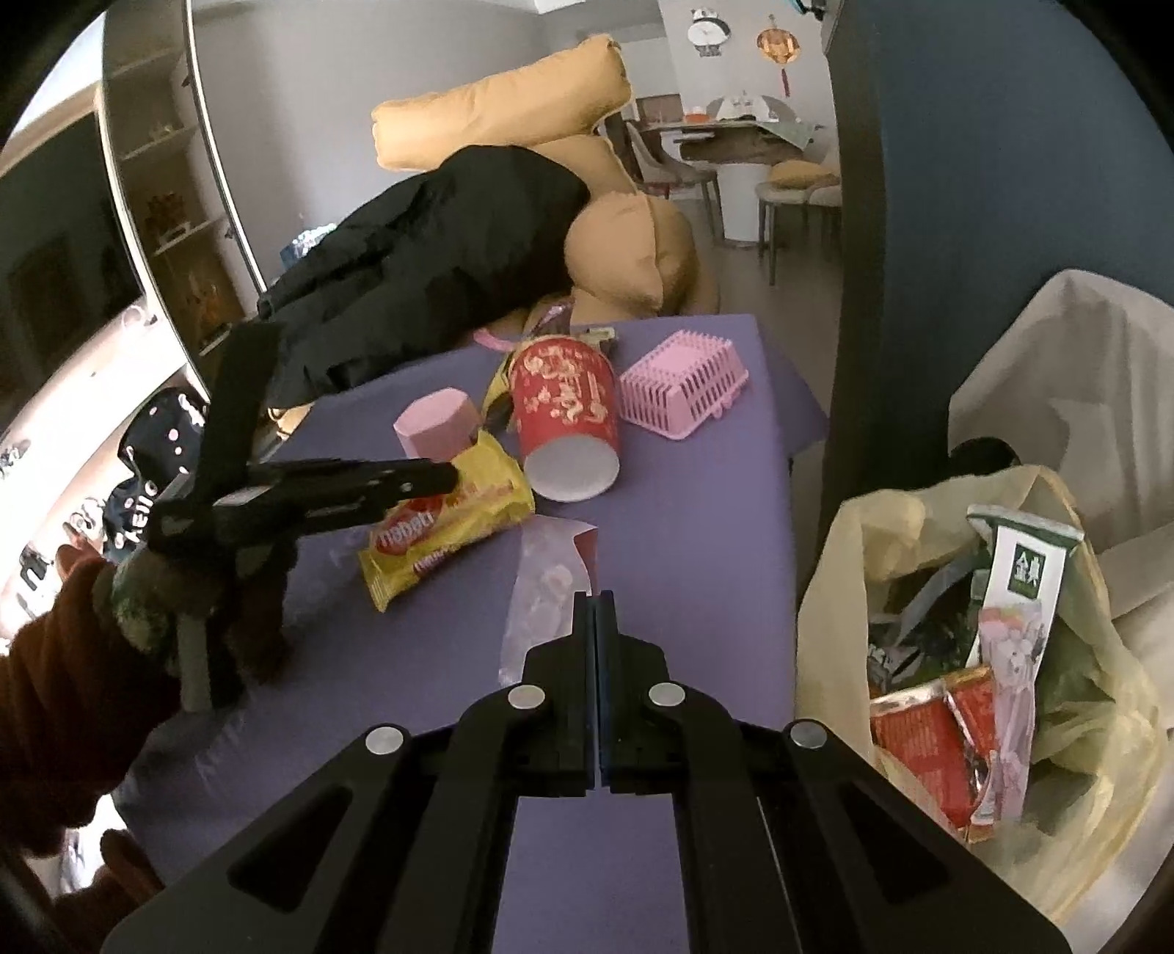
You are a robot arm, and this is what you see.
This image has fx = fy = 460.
In which direction, left or right, would the pale bag seen at (899,538) travel across the frame if it were brought toward the middle? Answer: Left.
To hide the part of the pale bag seen at (899,538), which half of the photo should you cover, the right or left? Answer: Right.
